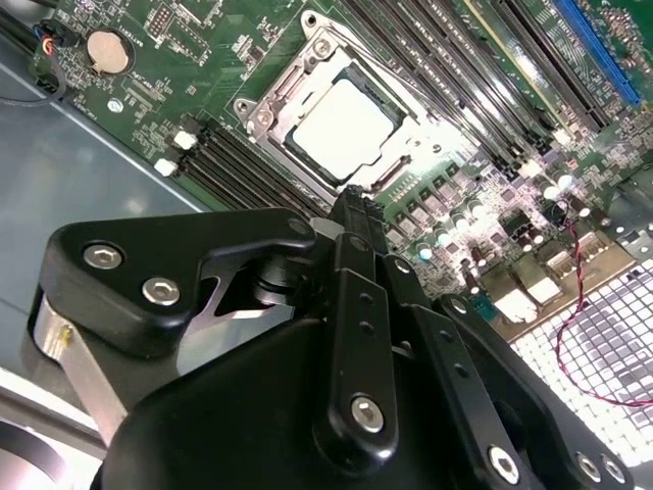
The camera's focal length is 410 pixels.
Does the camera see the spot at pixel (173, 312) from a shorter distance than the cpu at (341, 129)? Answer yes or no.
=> yes
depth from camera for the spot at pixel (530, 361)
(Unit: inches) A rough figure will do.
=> About 9 inches.
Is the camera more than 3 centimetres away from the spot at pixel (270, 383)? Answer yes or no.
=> yes
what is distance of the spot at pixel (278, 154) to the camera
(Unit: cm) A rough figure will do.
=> Looks like 23 centimetres.
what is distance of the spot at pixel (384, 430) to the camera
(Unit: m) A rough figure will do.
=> It's roughly 0.06 metres from the lens.
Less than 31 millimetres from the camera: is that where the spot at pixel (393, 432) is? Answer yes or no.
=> no
